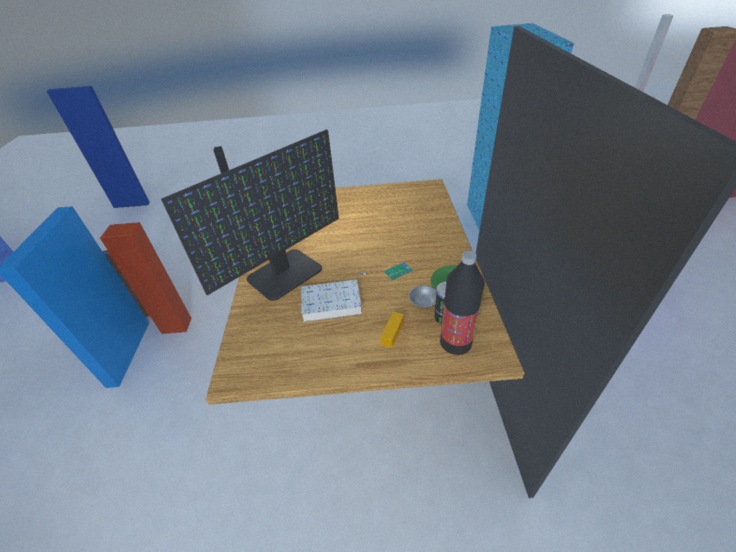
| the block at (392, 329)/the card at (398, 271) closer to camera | block |
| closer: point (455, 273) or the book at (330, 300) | point (455, 273) |
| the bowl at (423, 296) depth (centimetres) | 120.7 |
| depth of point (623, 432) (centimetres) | 179.5 |
